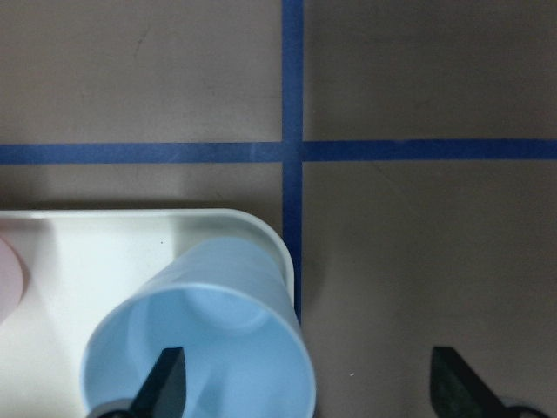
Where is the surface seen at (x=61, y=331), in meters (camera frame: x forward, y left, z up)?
(0.218, 0.119, -0.065)

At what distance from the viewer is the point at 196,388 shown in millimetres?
178

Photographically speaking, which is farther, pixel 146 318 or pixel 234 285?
pixel 146 318

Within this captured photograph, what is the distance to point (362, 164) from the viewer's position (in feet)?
0.650

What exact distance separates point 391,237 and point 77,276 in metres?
0.164

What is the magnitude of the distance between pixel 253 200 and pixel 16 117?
12.0 centimetres

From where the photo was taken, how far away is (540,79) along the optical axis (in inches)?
7.42

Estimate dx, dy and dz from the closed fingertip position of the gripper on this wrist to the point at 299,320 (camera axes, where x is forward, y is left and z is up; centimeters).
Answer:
(5.8, 0.2, -0.2)

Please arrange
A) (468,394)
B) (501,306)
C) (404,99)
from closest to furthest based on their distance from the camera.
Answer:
1. (468,394)
2. (404,99)
3. (501,306)

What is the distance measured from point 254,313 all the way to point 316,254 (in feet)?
0.148

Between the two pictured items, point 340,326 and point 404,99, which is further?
point 340,326

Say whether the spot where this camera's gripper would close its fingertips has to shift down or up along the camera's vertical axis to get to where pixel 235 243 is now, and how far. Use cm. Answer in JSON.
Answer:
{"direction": "up", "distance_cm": 4.1}

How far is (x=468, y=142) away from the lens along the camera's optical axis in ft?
0.642

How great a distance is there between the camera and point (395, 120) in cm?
19.3

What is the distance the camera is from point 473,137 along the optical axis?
195mm

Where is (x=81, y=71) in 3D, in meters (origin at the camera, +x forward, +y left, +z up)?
(0.187, 0.093, 0.065)

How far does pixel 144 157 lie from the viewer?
197 millimetres

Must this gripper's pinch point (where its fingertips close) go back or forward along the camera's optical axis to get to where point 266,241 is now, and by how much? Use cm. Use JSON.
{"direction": "forward", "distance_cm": 4.1}

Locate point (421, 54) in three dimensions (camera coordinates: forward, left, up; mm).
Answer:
(186, -65, 72)

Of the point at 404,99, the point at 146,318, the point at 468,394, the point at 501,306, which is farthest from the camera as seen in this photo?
the point at 501,306

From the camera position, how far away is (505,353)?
224 millimetres

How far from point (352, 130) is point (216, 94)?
0.067m

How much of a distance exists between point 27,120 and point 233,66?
0.102 meters

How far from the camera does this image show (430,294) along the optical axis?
0.215 meters

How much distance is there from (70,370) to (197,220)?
0.116m

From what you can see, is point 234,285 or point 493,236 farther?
point 493,236

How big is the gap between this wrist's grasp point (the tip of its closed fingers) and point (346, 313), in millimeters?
62
